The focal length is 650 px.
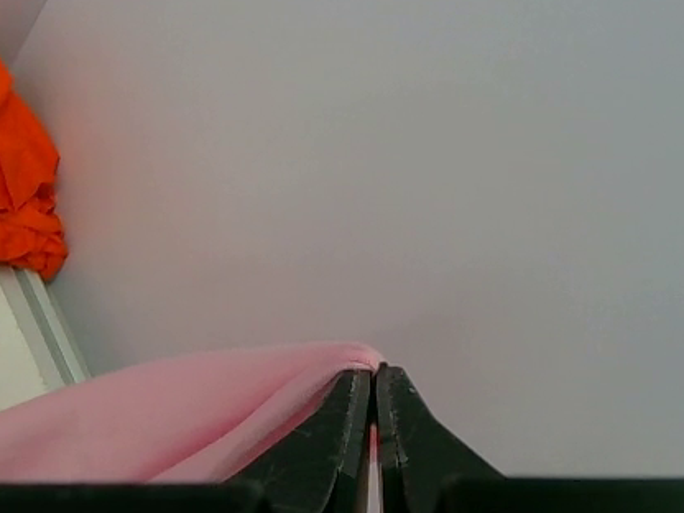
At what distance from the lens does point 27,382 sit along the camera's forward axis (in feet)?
1.692

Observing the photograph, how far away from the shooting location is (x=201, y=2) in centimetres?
43.8

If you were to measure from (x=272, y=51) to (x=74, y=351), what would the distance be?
0.339 m

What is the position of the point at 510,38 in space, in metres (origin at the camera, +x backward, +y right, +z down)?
(-0.316, 0.082, -0.106)

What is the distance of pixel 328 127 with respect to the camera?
15.51 inches

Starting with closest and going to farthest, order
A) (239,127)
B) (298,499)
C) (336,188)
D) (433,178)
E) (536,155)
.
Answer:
(298,499) < (536,155) < (433,178) < (336,188) < (239,127)

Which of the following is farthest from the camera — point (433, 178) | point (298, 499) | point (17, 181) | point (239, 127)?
point (17, 181)

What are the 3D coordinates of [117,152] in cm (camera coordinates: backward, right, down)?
(-52.3, -17.7, -8.2)

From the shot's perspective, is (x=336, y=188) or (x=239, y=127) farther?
(x=239, y=127)

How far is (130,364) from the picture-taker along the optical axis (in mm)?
560

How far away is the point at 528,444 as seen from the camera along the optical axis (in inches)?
13.65

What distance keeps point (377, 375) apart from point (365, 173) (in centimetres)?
25.0

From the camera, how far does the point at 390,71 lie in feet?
1.182

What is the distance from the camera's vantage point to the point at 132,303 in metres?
0.546

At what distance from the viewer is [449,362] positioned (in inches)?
14.56

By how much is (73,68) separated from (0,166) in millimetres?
98

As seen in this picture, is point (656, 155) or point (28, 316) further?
point (28, 316)

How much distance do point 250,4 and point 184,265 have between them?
0.195m

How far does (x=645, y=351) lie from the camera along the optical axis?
301mm

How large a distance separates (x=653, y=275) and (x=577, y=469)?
0.369 feet

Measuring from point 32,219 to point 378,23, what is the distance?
1.171 ft

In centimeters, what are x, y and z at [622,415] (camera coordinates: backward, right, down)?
(-31.3, 14.0, 7.9)

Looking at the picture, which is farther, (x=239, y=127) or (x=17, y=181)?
(x=17, y=181)
